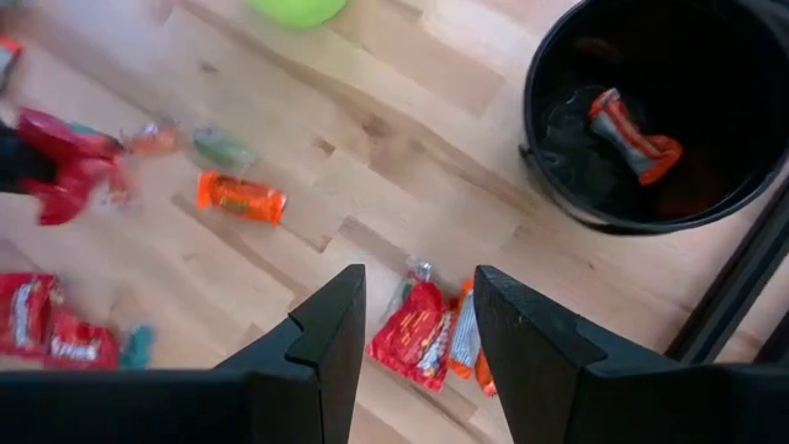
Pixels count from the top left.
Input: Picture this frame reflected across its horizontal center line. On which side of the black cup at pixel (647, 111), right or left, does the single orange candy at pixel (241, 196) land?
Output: left
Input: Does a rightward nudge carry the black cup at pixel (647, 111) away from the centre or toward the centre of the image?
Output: away from the centre
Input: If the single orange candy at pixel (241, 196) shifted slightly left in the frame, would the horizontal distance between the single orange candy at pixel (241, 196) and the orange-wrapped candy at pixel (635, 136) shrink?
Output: no
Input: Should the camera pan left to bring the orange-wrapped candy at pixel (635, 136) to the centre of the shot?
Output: no
